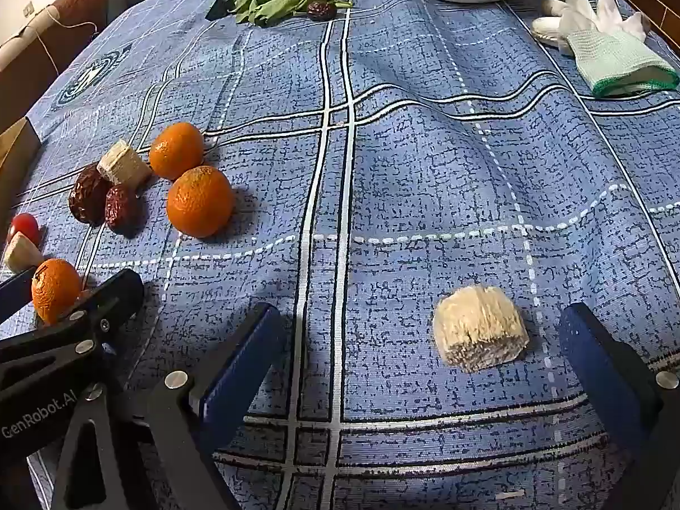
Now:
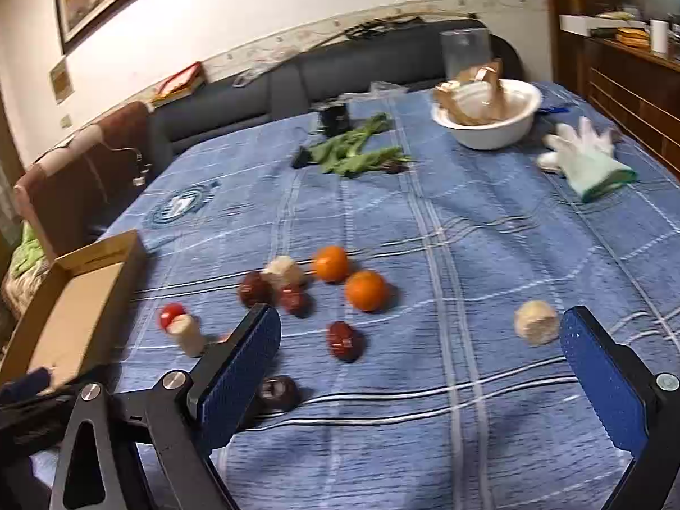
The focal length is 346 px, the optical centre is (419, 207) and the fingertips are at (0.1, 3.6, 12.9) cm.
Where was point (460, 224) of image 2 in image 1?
[385, 95]
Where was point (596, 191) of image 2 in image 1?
[617, 87]
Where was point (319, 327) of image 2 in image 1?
[140, 256]
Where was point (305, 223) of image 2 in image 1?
[182, 87]
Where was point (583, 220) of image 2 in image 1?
[594, 125]
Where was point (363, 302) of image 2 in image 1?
[184, 222]
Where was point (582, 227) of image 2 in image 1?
[591, 136]
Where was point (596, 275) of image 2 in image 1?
[608, 235]
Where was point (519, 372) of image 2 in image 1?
[419, 429]
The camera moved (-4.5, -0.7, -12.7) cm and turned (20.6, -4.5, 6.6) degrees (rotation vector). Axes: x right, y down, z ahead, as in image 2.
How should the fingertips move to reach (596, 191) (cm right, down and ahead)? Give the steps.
Match in image 1: (617, 87)
Lens distortion: large, but it mostly cancels out here
With the camera's turn undone = (617, 87) rotated by (-20.6, 4.5, -6.6) degrees = (632, 191)
Disparity in x = 632 - 596 = 36 px
Pixels from centre = 632 - 419 = 213 px
Depth = (focal length · move right - pixels from centre · move ahead) / disparity = (346 · (-4.5) - 213 · (-12.7)) / 36 = (-1557 - (-2705.1)) / 36 = 1148.1 / 36 = 31.9 cm
Right of the camera ≈ 18.1 cm
Down from the camera ≈ -1.7 cm
From the fingertips = (right, down, depth) - fingertips = (18.1, -1.7, 31.9) - (0.1, 3.6, 12.9) = (18.0, -5.3, 19.0) cm
Between the fingers? no
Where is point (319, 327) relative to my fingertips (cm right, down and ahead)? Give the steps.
Match in image 1: (140, 256)
Lens distortion: too large to triangulate
Depth ≈ 24.5 cm
Right of the camera ≈ -7.7 cm
Down from the camera ≈ 9.2 cm
From the fingertips = (right, down, depth) - fingertips = (-7.7, 9.2, 24.5) - (0.1, 3.6, 12.9) = (-7.8, 5.6, 11.6) cm
Between the fingers? no
